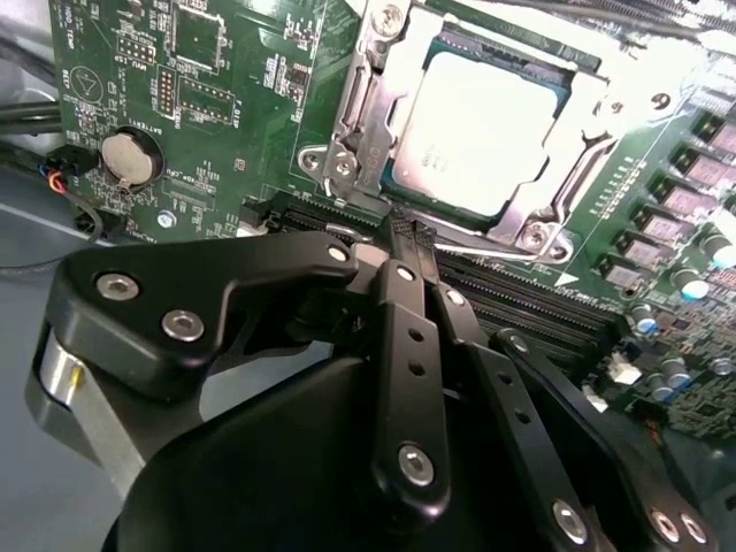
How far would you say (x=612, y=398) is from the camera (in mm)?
177

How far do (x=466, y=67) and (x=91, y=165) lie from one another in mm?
143

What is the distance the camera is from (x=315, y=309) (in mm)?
110

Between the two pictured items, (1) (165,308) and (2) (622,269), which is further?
(2) (622,269)

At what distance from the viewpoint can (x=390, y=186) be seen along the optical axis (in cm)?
15.6

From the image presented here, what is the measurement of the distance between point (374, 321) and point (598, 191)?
9.7 cm

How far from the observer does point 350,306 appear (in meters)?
0.11

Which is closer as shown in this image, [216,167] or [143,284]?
[143,284]

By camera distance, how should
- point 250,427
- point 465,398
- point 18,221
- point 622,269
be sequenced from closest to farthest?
point 250,427 → point 465,398 → point 622,269 → point 18,221

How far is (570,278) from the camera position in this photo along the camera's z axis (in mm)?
169

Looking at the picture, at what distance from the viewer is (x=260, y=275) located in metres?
0.09

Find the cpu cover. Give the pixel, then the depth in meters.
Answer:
[351,121], 0.144 meters

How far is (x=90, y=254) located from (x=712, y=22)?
15.5 centimetres

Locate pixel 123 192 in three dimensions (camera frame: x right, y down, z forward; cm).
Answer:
(-9.4, -3.1, 17.6)

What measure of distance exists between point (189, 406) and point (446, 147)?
10.7cm

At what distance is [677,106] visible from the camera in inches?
5.13

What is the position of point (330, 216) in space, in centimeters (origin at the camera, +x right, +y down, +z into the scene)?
(-1.3, -2.1, 16.9)

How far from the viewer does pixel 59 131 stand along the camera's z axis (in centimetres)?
18.5

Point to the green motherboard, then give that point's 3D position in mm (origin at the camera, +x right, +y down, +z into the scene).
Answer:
(220, 93), at (-49, -61, 154)
